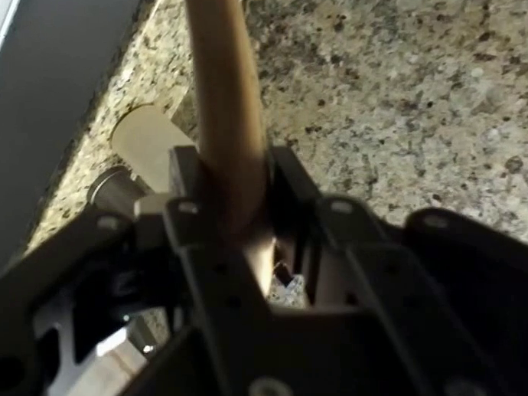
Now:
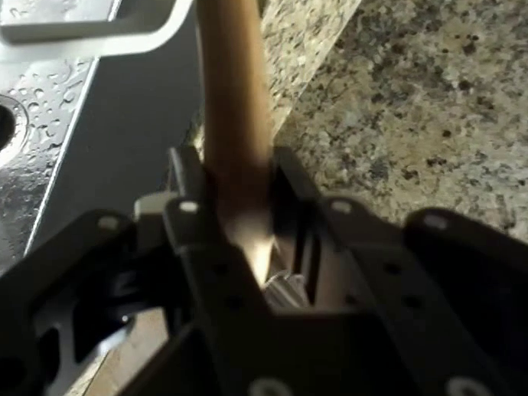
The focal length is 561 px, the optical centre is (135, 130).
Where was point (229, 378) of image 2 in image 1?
on the gripper
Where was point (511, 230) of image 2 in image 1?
[374, 185]
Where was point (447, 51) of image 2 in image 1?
[320, 30]
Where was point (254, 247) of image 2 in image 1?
moved
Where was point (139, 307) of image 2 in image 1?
on the gripper
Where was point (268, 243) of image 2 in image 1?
moved
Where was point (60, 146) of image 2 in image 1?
out of view
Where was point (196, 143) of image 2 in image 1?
[99, 111]
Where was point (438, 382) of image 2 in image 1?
on the gripper
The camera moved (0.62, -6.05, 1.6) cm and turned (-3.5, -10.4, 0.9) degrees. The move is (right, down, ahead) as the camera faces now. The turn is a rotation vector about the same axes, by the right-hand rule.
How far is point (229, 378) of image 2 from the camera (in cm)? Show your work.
In image 1: it moves with the camera, so can't triangulate
Estimated depth ≈ 7.2 cm
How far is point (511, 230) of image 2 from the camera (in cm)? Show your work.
In image 1: (374, 185)
Lens distortion: small
With the camera's turn undone = (374, 185) rotated by (3.5, 10.4, -0.9) degrees = (505, 149)
Shift in y = 149 - 230 = -81 px
Pixels from centre = 149 - 130 = 19 px
Depth = (focal length · move down - pixels from centre · move ahead) / shift = (561 · (-6.05) - 19 · 1.6) / (-81) = (-3394.05 - 30.4) / (-81) = -3424.45 / (-81) = 42.3 cm
